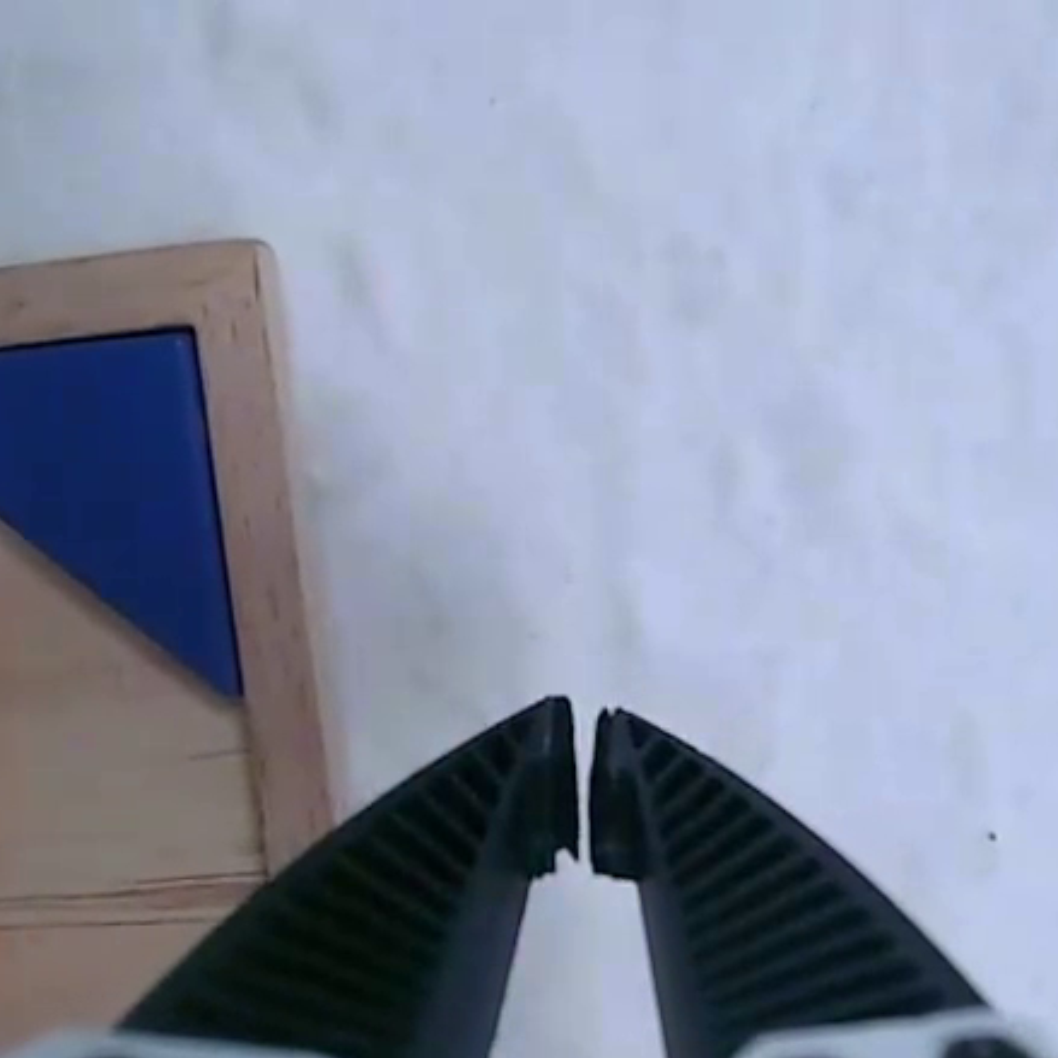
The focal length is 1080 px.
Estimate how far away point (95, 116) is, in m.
0.14
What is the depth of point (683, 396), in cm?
14.8
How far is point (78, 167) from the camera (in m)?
0.14
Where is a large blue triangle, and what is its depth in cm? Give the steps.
Position in the image: (75, 439)
Endpoints: (29, 538), (191, 335)
Apparent span = √((191 − 29)² + (538 − 335)²) = 260 px
Real span ≈ 3.5 cm
Distance = focal length × real span ÷ apparent span = 1080 × 3.5 ÷ 260 = 14.5 cm
